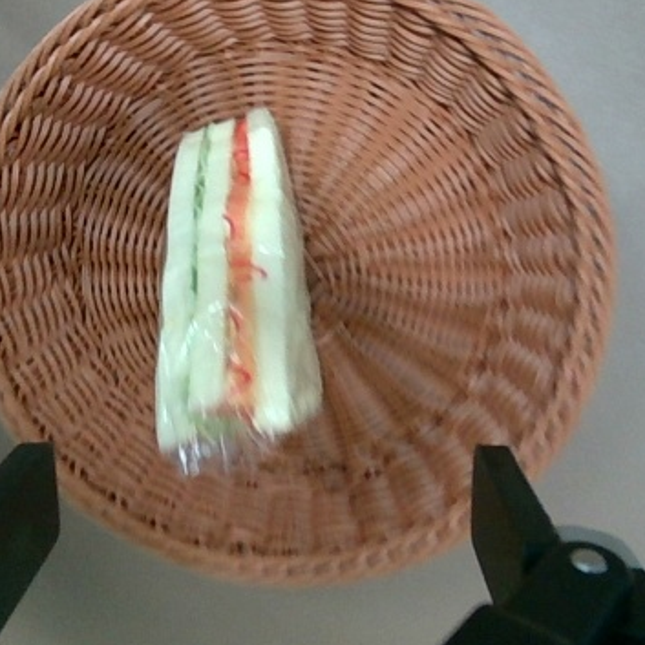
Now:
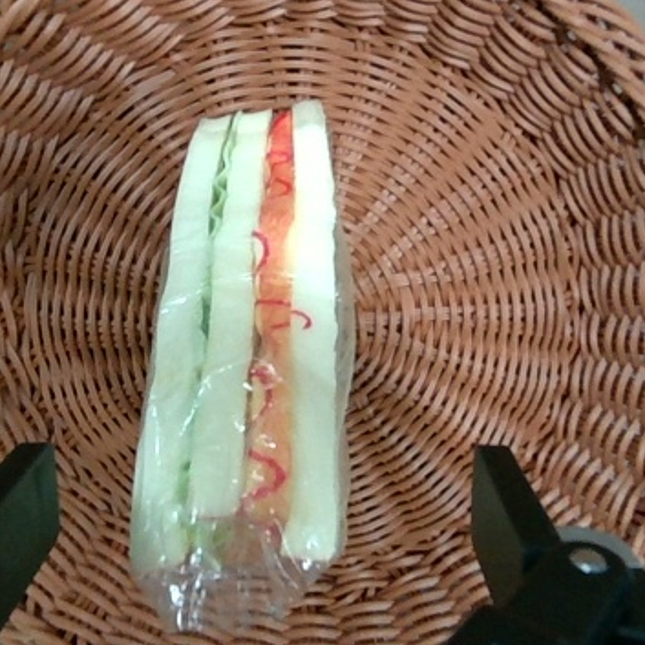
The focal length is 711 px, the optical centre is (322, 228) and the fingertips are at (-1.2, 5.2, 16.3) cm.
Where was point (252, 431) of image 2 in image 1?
[228, 352]
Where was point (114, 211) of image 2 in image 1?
[134, 210]
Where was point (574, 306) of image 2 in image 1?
[499, 233]
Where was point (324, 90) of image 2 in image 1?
[274, 95]
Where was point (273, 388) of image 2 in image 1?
[239, 322]
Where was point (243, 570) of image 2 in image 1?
[230, 441]
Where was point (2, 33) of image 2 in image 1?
[29, 98]
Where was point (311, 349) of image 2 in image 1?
[267, 293]
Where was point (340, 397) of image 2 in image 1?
[292, 323]
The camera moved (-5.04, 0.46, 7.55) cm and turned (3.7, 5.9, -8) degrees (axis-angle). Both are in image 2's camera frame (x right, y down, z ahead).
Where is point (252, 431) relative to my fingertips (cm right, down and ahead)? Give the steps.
Match in image 1: (228, 352)
Lens distortion: small
Corrected for the turn = (228, 352) rotated by (-3.7, -5.9, 8) degrees = (130, 383)
Shift in x = 130 - 252 = -122 px
Pixels from centre = 130 - 322 = -192 px
Depth = (focal length * move right - pixels from centre * move ahead) / shift = (711 * (-5.04) - (-192) * 7.55) / (-122) = (-3583.44 - (-1449.6)) / (-122) = -2133.84 / (-122) = 17.5 cm
Right of the camera = (x - centre x) * depth / focal length = (252 - 322) * 17.5 / 711 = -1.7 cm
Down from the camera = (y - centre y) * depth / focal length = (431 - 228) * 17.5 / 711 = 5.0 cm
Offset = (right, down, depth) - fingertips = (-1.7, 5.0, 17.5) - (-1.2, 5.2, 16.3) = (-0.5, -0.2, 1.2) cm
Between the fingers? maybe
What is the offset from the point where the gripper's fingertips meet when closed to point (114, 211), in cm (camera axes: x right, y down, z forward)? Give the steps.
Match in image 1: (134, 210)
Lens distortion: small
Corrected for the turn = (134, 210) rotated by (-3.7, -5.9, 8) degrees = (55, 224)
Shift in x = 55 - 114 = -59 px
Pixels from centre = 55 - 322 = -267 px
Depth = (focal length * move right - pixels from centre * move ahead) / shift = (711 * (-5.04) - (-267) * 7.55) / (-59) = (-3583.44 - (-2015.85)) / (-59) = -1567.59 / (-59) = 26.6 cm
Right of the camera = (x - centre x) * depth / focal length = (114 - 322) * 26.6 / 711 = -7.8 cm
Down from the camera = (y - centre y) * depth / focal length = (211 - 228) * 26.6 / 711 = -0.6 cm
Offset = (right, down, depth) - fingertips = (-7.8, -0.6, 26.6) - (-1.2, 5.2, 16.3) = (-6.6, -5.8, 10.3) cm
Between the fingers? no
